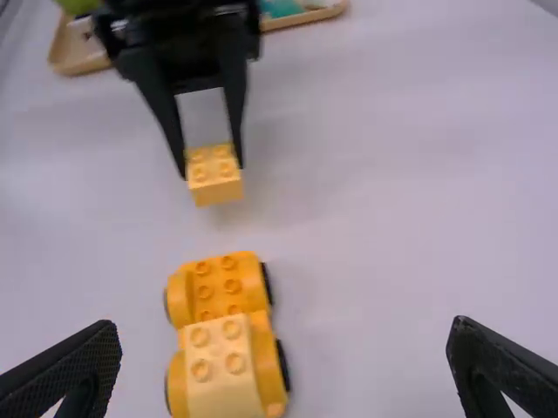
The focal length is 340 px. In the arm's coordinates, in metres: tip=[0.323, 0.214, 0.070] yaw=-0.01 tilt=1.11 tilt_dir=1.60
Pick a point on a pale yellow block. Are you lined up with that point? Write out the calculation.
Pale yellow block: pixel (221, 385)
Going straight down, the gripper lands at: (299, 402)
Gap right in the image ≈ -0.033 m
Gap up in the image ≈ 0.002 m
Image right, in the arm's axes = (cos(yaw), sin(yaw)) = (cos(-0.01), sin(-0.01)) = (1.000, -0.010)
Image up, in the arm's axes = (-sin(yaw), cos(yaw)) = (0.010, 1.000)
Move = gap right × image right + gap up × image up = -0.033 × (1.000, -0.010) + 0.002 × (0.010, 1.000) = (-0.033, 0.002) m
Target = tip + move = (0.323, 0.214) + (-0.033, 0.002) = (0.290, 0.216) m
Distance to move = √((-0.033)² + 0.002²) = 0.033 m
Lined up (within 0.02 m)? 0.033 ≥ 0.02, so no
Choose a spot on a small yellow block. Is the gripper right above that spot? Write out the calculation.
Small yellow block: pixel (214, 173)
Going straight down, the gripper lands at: (299, 402)
Gap right in the image ≈ -0.047 m
Gap up in the image ≈ 0.122 m
Image right, in the arm's axes = (cos(yaw), sin(yaw)) = (cos(-0.01), sin(-0.01)) = (1.000, -0.010)
Image up, in the arm's axes = (-sin(yaw), cos(yaw)) = (0.010, 1.000)
Move = gap right × image right + gap up × image up = -0.047 × (1.000, -0.010) + 0.122 × (0.010, 1.000) = (-0.046, 0.122) m
Target = tip + move = (0.323, 0.214) + (-0.046, 0.122) = (0.277, 0.336) m
Distance to move = √((-0.046)² + 0.122²) = 0.130 m
Lined up (within 0.02 m)? 0.130 ≥ 0.02, so no
